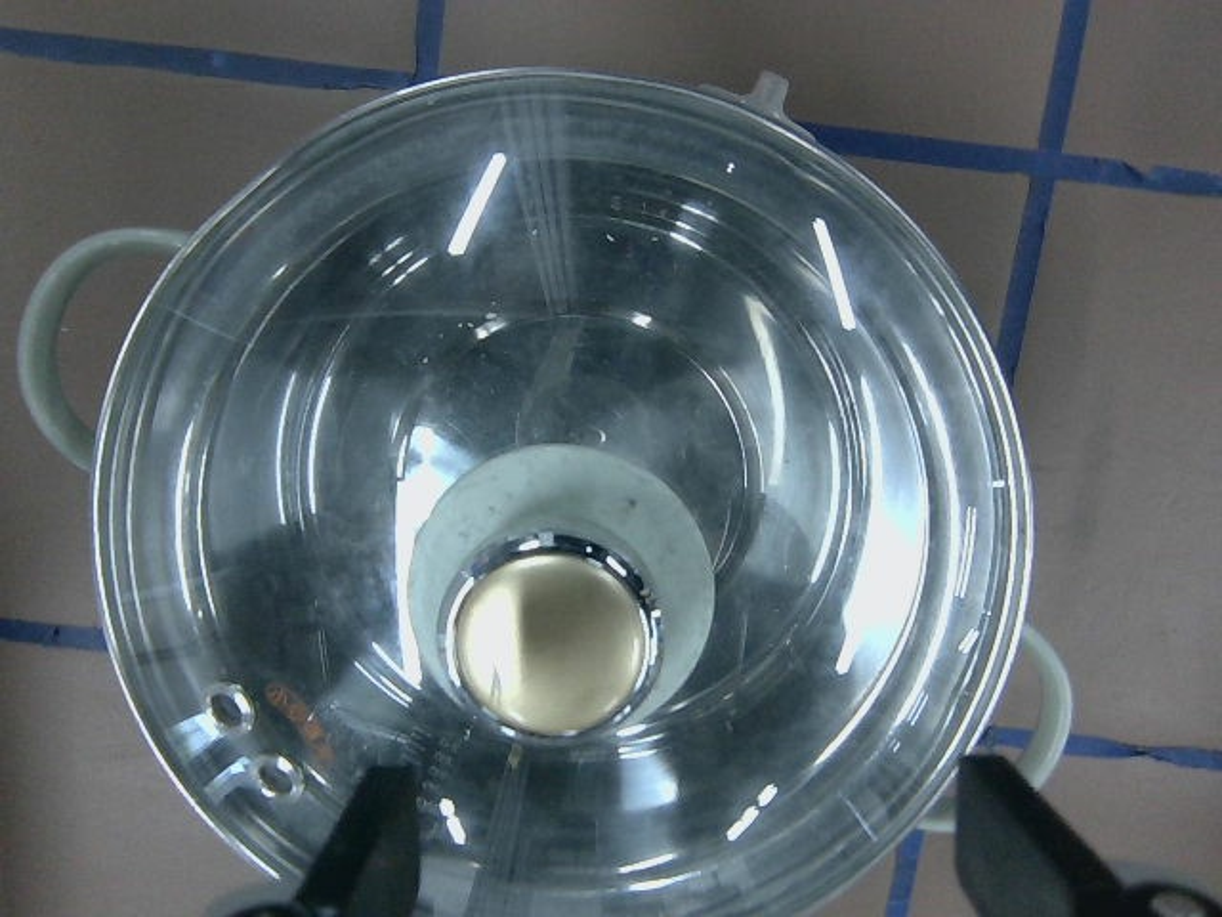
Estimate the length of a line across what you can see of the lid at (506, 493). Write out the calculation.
Actual size: about 24.1 cm
Edge pixels: (96, 493), (1026, 493)
Size in the image = 1026 - 96 = 930 px
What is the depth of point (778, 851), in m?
0.254
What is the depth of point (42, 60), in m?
0.336
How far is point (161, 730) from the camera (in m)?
0.235
